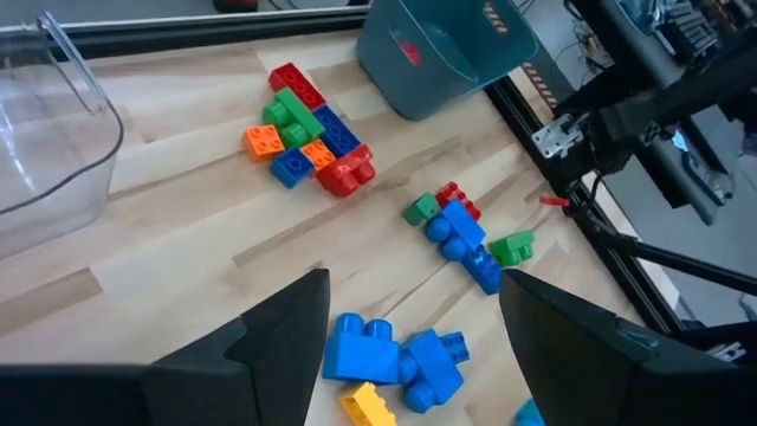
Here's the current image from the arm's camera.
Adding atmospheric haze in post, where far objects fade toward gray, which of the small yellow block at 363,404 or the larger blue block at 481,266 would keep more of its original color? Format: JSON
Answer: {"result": "the small yellow block"}
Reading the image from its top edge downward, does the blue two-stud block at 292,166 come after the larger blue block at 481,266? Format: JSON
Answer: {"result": "no"}
